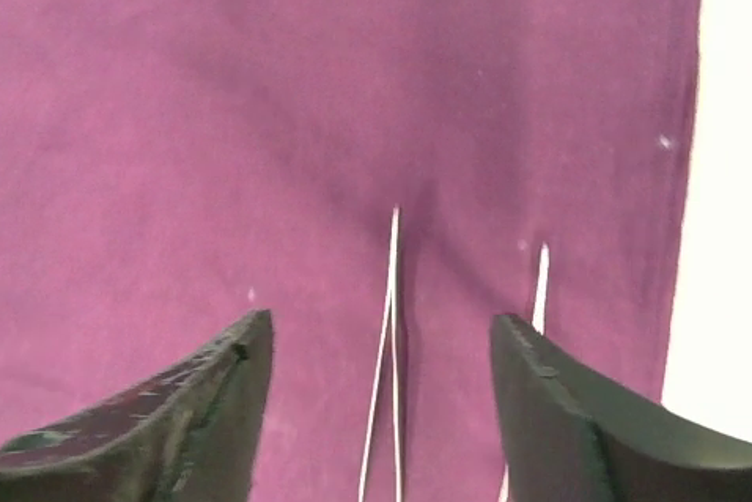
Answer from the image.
The distance from the camera to the thin metal instrument seen at (543, 258) is 20.6 cm.
In this image, the thin metal instrument seen at (543, 258) sits on the gripper's right.
